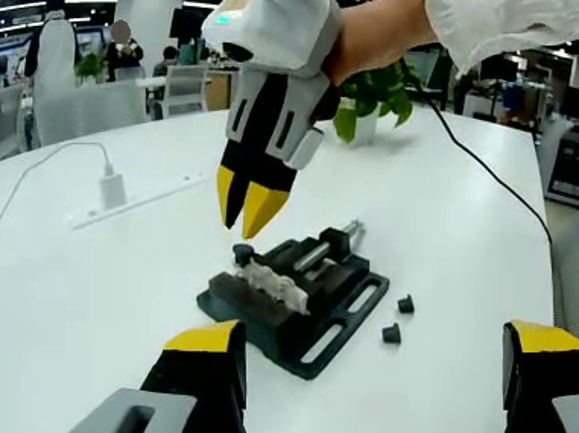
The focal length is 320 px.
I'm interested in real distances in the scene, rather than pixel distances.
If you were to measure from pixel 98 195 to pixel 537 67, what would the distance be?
594.6 centimetres

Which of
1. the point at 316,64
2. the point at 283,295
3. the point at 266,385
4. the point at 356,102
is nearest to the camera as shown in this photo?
the point at 316,64

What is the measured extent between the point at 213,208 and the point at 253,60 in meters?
0.32

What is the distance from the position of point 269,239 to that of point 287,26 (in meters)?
0.29

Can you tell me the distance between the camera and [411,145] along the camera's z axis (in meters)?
0.93

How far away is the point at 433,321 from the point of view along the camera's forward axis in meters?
0.28

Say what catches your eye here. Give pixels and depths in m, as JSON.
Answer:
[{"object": "dark stopper", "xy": [240, 252], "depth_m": 0.267}, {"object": "vise", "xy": [312, 327], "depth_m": 0.264}]

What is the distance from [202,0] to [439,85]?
533.9cm

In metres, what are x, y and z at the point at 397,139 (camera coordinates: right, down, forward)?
(0.346, -0.253, 0.980)

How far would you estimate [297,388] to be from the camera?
0.723 ft

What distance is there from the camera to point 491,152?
34.74 inches

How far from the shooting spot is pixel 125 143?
2.668 feet

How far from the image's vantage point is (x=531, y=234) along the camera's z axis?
41.8cm

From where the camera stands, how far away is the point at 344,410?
0.656 feet

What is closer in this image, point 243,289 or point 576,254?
point 243,289

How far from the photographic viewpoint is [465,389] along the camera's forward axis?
20.1 cm

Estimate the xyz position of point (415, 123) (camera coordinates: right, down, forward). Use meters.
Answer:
(0.546, -0.410, 1.292)

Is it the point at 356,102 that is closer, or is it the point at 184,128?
the point at 356,102
